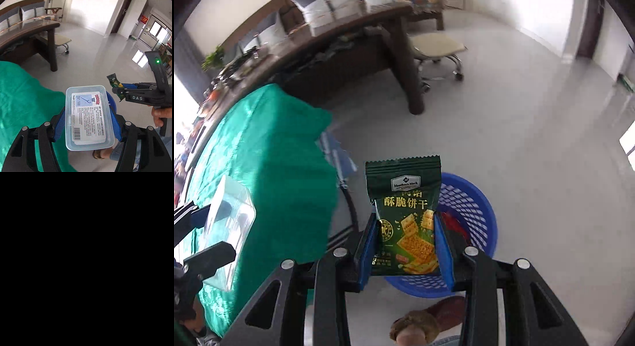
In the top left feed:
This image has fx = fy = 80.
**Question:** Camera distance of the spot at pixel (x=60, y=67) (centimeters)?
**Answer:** ~84.2 cm.

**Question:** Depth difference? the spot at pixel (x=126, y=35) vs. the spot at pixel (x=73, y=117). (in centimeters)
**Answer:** ~230.6 cm.

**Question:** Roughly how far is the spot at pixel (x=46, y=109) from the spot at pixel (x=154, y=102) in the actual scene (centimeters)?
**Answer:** ~20.8 cm.

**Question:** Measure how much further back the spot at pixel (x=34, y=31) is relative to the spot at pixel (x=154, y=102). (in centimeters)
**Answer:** ~23.9 cm.

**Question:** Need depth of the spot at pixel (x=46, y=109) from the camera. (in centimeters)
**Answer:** ~15.4 cm.

